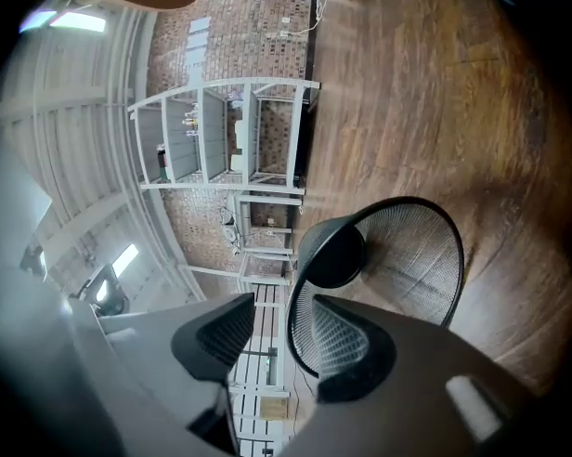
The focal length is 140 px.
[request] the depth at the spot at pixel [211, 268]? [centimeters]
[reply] About 283.7 centimeters
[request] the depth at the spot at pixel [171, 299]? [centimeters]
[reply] About 262.4 centimeters
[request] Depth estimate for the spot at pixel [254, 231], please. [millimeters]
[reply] About 2202 millimeters
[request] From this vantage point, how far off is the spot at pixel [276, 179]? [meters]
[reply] About 1.666 meters
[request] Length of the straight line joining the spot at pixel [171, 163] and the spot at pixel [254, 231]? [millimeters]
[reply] About 1469 millimeters
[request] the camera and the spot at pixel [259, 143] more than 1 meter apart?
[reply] Yes
